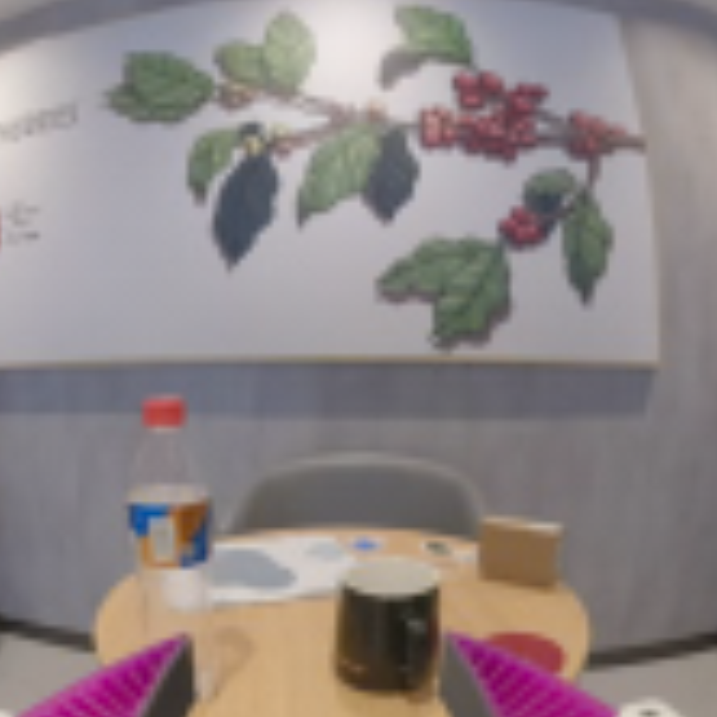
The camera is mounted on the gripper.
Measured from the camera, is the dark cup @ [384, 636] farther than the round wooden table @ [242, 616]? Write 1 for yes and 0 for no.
0

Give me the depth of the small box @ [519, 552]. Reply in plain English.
Its depth is about 0.66 m.

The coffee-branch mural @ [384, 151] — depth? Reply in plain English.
Approximately 1.58 m.

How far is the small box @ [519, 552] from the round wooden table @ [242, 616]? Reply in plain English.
Best guess: 0.35 m.

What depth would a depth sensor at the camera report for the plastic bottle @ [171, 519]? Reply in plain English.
Close to 0.37 m.

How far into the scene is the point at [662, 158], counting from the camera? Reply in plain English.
Maybe 1.60 m.

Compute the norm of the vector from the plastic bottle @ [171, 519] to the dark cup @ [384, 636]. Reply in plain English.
Roughly 0.20 m in a straight line.

